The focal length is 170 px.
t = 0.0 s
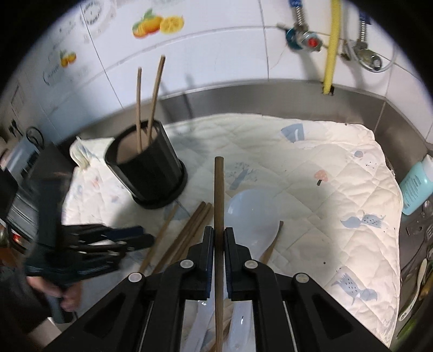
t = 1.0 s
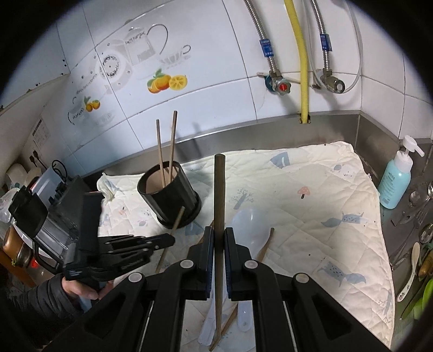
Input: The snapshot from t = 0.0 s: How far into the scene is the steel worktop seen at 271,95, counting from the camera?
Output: 26 centimetres from the camera.
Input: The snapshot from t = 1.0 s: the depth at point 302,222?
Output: I'd estimate 27 centimetres.
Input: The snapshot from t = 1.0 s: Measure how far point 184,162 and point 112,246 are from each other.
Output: Close to 29 centimetres.
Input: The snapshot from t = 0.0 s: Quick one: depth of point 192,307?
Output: It's about 17 centimetres away.
